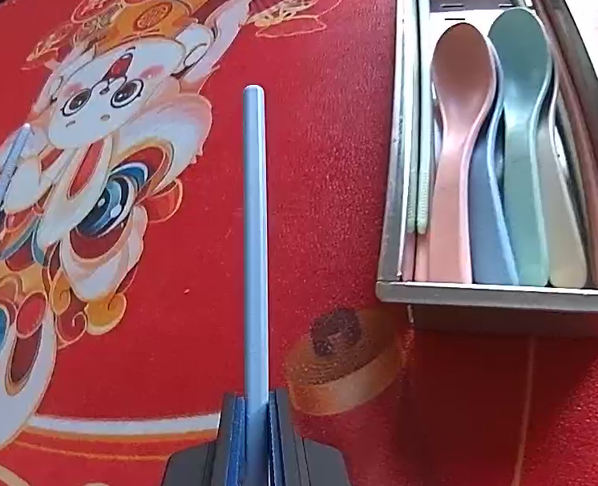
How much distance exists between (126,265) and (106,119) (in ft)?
0.441

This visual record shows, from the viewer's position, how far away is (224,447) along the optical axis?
92 millimetres

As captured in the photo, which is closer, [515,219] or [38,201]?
[515,219]

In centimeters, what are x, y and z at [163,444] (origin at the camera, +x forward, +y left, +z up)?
(18.7, 5.5, -8.3)

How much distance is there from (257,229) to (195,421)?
0.094 meters

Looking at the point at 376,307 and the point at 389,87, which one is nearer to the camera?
the point at 376,307

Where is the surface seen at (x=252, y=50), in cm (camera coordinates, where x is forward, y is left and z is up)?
(31.4, 2.9, 13.0)

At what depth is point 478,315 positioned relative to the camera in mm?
162

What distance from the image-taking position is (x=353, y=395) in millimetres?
178

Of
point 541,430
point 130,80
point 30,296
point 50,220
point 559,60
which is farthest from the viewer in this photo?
point 130,80

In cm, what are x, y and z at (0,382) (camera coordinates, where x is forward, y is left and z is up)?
(22.9, 16.4, -7.4)

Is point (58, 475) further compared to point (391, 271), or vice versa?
point (58, 475)

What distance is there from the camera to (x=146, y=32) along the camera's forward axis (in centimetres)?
37.8

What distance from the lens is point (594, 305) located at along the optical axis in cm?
12.9

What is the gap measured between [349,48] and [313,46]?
0.96 inches

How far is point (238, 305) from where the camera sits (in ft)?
0.697

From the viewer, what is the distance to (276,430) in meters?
0.101

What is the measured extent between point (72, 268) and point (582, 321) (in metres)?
0.249

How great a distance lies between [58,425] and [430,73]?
255 mm

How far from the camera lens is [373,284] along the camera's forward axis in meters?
0.200

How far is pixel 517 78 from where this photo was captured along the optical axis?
211 mm

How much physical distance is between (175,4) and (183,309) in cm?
30.0

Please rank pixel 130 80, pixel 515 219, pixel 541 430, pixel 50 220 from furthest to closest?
1. pixel 130 80
2. pixel 50 220
3. pixel 515 219
4. pixel 541 430
